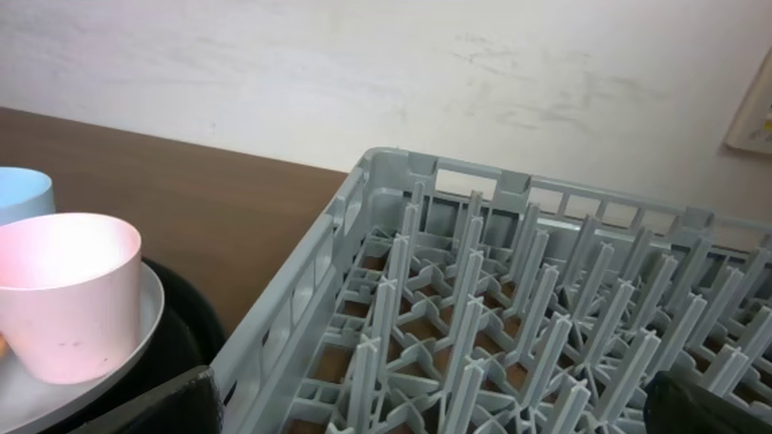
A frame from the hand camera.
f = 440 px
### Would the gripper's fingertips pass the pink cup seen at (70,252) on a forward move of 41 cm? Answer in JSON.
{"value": true}

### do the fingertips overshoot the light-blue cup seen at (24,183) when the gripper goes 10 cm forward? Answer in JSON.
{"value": false}

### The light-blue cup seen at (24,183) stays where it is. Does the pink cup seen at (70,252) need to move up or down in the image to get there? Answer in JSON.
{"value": "up"}

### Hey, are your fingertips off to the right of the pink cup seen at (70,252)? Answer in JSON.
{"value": true}

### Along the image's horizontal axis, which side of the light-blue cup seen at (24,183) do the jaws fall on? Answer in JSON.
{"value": "right"}

